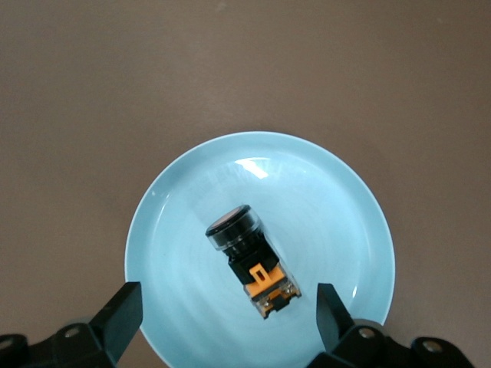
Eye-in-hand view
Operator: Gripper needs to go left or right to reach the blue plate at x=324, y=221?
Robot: right
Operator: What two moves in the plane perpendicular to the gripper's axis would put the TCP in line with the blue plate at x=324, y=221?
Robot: right: 66 mm / up: 33 mm
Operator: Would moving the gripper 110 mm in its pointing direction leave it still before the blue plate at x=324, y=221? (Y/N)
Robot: N
